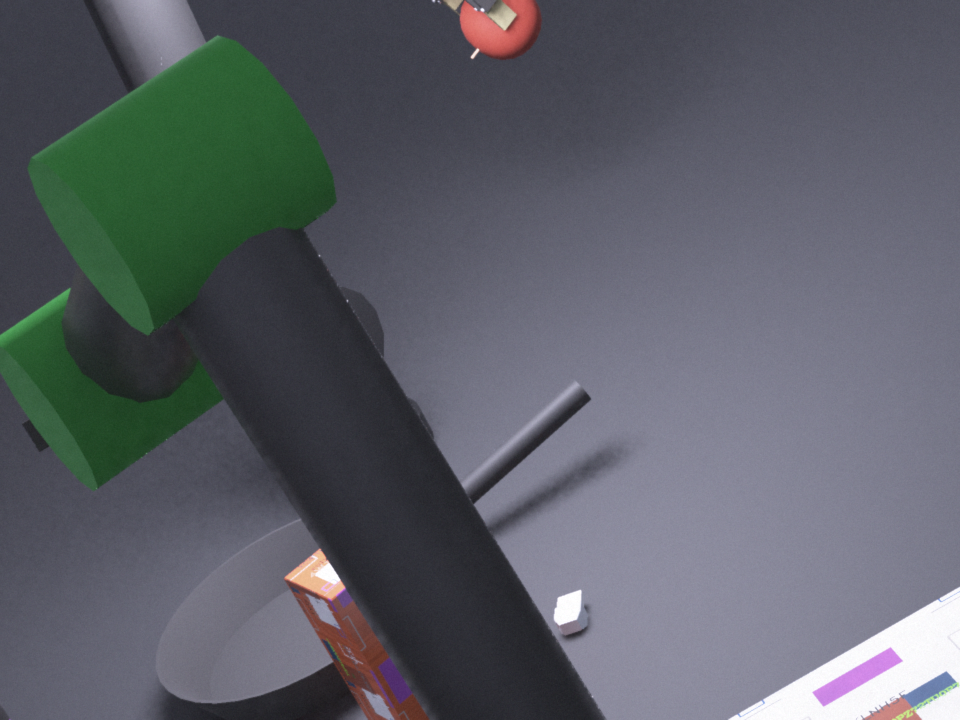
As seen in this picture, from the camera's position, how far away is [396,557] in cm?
121.2

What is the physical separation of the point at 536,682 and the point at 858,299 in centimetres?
94.2

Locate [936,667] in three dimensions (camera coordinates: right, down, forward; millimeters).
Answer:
(297, 200, 1667)

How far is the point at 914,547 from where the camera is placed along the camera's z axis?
1.789 metres

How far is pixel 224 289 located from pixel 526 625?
224 millimetres

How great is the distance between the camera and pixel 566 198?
2542 mm

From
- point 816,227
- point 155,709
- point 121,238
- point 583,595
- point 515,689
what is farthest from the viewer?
point 816,227

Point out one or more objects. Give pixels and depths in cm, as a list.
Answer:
- plug (571,613): 188.2 cm

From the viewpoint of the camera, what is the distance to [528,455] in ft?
7.024

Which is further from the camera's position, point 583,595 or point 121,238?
point 583,595

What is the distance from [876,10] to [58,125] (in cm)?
131.7

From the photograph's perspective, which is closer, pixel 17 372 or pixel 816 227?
pixel 17 372

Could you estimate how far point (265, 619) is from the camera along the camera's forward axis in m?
2.097

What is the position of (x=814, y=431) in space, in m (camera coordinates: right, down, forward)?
(0.257, 0.055, 1.974)

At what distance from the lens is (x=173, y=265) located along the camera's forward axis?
3.769 feet

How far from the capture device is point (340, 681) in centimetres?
193.6

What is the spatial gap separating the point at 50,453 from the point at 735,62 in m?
0.804

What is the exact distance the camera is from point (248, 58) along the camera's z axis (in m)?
1.168
